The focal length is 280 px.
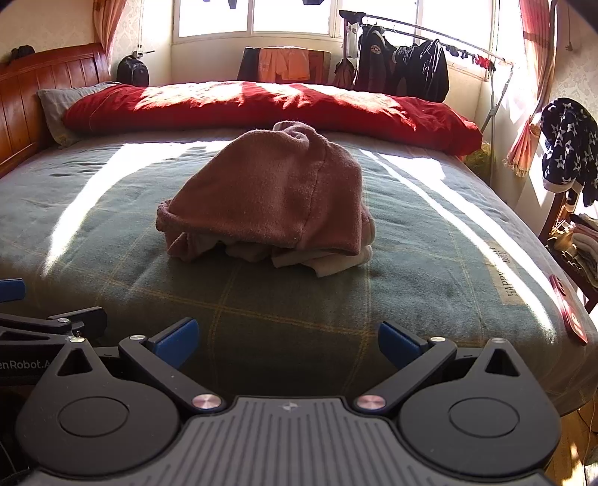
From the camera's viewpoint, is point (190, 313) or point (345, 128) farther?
point (345, 128)

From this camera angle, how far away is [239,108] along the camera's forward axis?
0.86 meters

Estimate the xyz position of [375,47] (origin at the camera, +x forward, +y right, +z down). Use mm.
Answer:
(1308, 535, -1302)

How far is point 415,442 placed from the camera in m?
0.04

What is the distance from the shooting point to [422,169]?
68.7 cm

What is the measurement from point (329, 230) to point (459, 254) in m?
0.25

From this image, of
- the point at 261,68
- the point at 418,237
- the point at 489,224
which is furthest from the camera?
the point at 261,68

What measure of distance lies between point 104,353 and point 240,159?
23.8 centimetres

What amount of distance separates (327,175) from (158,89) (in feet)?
4.06

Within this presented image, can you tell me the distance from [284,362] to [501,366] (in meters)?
0.23

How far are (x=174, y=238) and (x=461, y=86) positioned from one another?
300.8cm

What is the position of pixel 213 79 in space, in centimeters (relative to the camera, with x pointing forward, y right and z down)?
(226.4, -74.3, -175.2)

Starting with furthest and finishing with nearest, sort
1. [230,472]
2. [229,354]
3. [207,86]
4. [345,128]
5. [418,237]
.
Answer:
[207,86] → [345,128] → [418,237] → [229,354] → [230,472]

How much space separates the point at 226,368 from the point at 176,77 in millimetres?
3004

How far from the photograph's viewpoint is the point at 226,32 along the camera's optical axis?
1.98 metres

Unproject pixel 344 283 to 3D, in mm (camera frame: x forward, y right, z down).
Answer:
(328, 66, 31)

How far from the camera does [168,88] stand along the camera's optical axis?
1.05 m

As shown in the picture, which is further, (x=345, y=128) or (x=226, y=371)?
(x=345, y=128)

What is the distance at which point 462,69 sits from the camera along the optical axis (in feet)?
6.09

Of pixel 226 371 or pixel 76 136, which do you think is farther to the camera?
pixel 76 136

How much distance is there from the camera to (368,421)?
0.05 m

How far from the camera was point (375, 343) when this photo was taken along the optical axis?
0.908 ft

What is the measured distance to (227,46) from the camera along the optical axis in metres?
2.07
